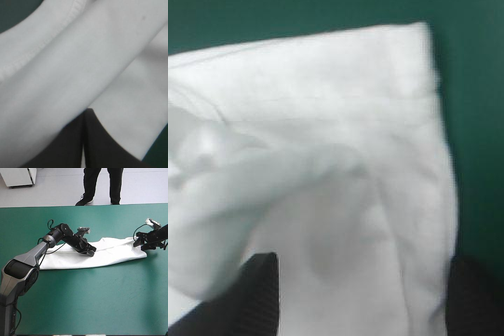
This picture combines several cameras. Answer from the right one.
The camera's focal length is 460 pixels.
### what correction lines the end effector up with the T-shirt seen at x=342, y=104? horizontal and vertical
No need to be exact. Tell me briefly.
Just 0.01 metres to the left and 0.04 metres up.

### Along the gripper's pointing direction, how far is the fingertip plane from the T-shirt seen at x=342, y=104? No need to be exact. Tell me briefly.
Close to 0.02 metres.

